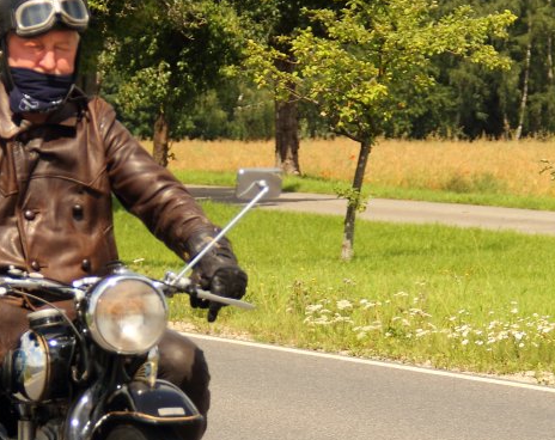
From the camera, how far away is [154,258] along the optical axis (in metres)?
28.4

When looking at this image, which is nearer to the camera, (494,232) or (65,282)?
(65,282)

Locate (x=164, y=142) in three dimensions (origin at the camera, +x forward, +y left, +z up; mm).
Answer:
(46514, 2855, 1946)

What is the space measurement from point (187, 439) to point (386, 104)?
23.8 metres

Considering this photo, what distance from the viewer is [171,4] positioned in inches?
1106

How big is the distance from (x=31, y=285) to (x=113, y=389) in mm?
342

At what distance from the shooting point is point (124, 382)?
4721 mm

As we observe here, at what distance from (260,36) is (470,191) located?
22.6ft

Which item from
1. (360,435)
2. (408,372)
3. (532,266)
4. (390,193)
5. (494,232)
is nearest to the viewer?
(360,435)

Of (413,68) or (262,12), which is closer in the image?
(413,68)

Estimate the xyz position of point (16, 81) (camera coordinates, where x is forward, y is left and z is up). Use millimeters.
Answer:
(5270, 747, 395)

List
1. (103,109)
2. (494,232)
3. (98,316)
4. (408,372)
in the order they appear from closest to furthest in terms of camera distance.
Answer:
(98,316)
(103,109)
(408,372)
(494,232)

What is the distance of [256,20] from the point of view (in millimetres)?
49094

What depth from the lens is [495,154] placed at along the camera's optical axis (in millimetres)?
51318

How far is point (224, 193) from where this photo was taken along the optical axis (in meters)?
45.1

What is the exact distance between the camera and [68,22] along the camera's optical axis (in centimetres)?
514

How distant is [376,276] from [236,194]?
1689 cm

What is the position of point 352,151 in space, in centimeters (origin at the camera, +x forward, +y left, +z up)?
(6050, -245, 225)

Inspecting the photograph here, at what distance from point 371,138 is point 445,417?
58.1 ft

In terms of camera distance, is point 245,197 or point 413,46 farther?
point 413,46

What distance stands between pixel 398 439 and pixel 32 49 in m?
5.06

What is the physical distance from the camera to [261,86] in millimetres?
29451

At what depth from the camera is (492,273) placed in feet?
81.8
